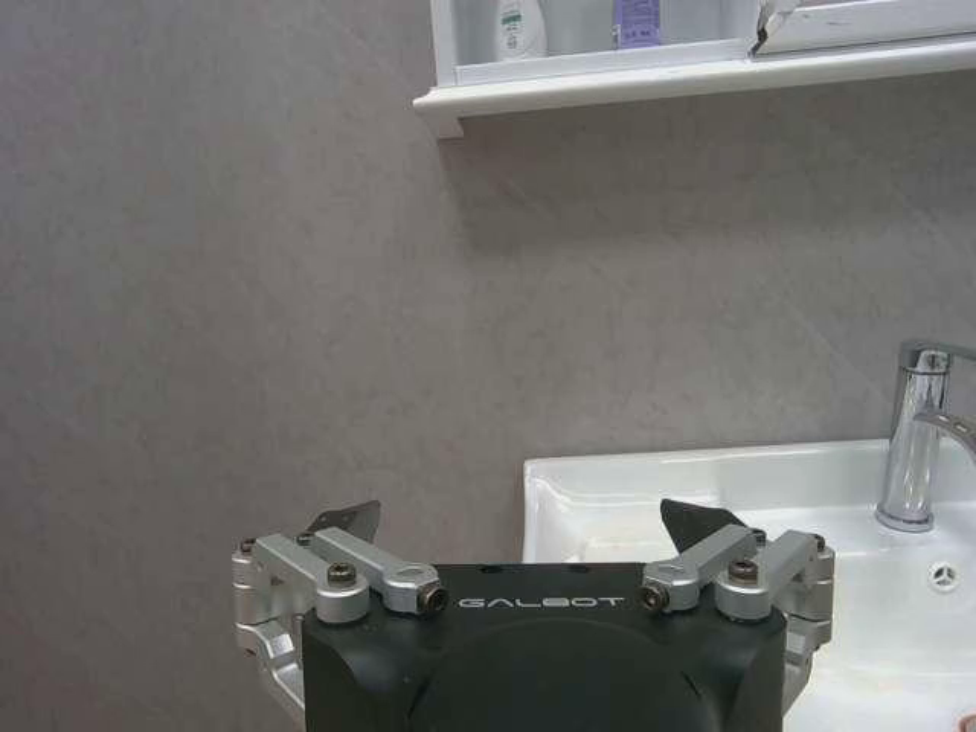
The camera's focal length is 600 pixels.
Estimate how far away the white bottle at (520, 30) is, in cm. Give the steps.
Actual span ~ 4.4 cm
Edge pixels: (496, 30), (545, 30)
Span in the image = 545 - 496 = 49 px
Distance = focal length * actual span / span in the image = 600 * 4.4 / 49 = 53.9 cm
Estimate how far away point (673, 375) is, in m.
0.679
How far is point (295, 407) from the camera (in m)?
0.714
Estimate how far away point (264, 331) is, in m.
0.697
